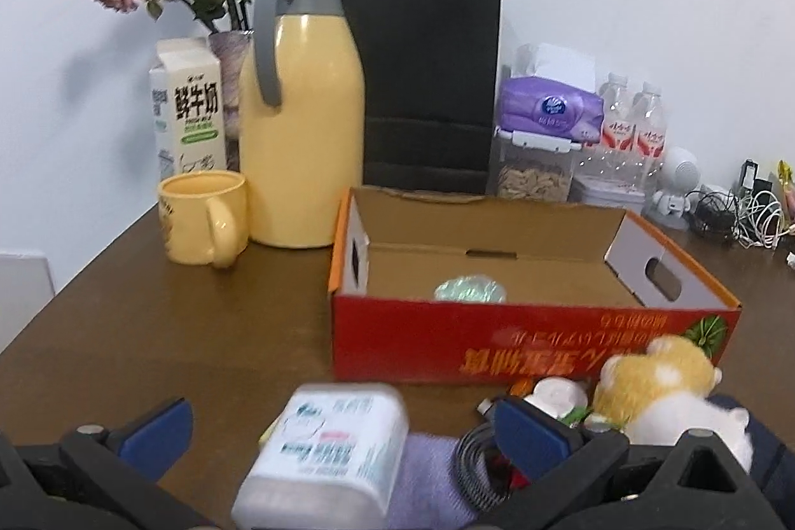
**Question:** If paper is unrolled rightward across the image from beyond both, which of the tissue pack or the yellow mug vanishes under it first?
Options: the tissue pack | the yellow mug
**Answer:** the yellow mug

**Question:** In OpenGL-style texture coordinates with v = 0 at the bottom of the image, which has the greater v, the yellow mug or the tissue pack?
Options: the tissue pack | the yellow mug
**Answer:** the tissue pack

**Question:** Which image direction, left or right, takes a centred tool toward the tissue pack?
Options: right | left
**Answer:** right

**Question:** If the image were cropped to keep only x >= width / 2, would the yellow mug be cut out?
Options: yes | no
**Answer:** yes

